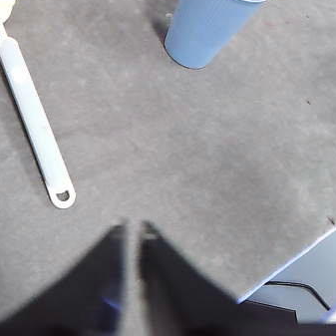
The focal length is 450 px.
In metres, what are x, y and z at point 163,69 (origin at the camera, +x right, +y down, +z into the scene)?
(-0.004, -0.107, 0.486)

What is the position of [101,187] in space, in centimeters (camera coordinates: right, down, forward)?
(-5.6, 1.7, 37.5)

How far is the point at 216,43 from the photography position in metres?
0.474

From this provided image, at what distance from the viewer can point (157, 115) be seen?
0.445m

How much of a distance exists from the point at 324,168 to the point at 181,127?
16.9cm

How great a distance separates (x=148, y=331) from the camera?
329 mm

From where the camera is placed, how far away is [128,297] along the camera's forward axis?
0.336m

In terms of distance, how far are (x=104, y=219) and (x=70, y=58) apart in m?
0.176

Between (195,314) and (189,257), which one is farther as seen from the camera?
(189,257)

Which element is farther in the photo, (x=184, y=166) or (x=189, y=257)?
(x=184, y=166)

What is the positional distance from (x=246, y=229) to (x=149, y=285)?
0.321 m

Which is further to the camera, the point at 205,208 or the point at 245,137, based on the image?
the point at 245,137

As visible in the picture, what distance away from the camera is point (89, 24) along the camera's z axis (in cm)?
47.7

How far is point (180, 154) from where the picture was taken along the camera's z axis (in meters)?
0.430

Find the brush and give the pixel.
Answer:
[31, 115]

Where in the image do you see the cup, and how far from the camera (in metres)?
(216, 5), 0.429 metres

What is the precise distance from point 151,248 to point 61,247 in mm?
236

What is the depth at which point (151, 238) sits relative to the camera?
11.7 cm

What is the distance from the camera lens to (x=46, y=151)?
35.5 cm
